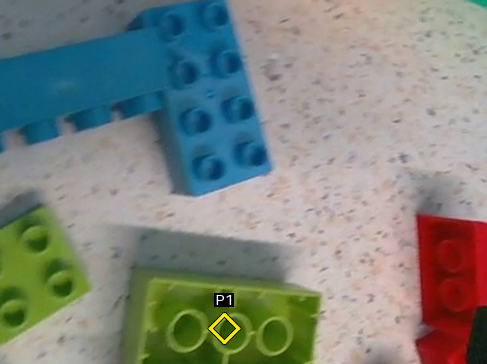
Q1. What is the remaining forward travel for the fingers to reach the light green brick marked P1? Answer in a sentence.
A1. Counting only the direction the gripper points, the light green brick marked P1 is ahead of the jaw tips by 0.067 meters.

